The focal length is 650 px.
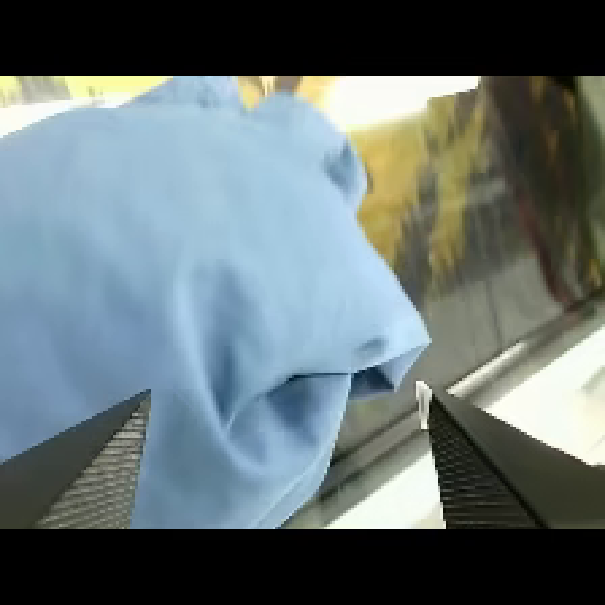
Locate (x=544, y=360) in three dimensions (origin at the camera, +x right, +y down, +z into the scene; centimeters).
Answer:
(23.0, 4.2, 56.8)

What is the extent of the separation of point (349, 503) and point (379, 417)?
0.064 metres

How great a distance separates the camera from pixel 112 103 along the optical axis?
13.05 inches

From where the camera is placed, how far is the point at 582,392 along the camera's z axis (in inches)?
23.58

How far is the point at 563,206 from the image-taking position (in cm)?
58.3

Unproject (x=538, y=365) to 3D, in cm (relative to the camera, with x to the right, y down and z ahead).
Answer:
(22.3, 4.6, 56.3)

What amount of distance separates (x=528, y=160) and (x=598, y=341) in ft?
0.645

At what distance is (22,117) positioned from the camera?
30.8 centimetres

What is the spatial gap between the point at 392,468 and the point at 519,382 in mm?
159

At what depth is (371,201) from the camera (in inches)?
17.53

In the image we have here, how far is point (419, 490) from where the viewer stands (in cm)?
46.7

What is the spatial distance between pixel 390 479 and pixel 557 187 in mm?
309

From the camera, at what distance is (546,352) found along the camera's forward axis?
571mm

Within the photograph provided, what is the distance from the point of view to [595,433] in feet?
2.001

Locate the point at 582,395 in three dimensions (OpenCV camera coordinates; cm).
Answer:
(27.7, 7.6, 59.9)

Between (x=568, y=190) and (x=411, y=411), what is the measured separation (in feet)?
0.886

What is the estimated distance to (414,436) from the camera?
1.556 ft

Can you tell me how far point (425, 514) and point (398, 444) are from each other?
0.183 ft
